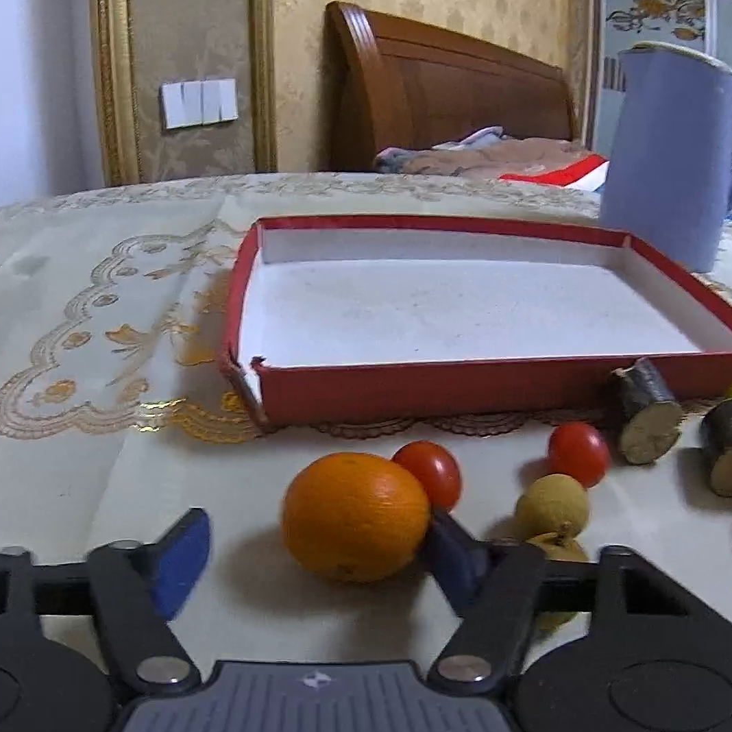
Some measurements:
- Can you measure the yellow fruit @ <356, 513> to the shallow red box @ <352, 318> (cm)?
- Approximately 17.8 centimetres
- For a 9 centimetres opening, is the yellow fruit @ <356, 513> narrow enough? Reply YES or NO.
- YES
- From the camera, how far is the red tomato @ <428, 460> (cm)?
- Approximately 16.9 centimetres
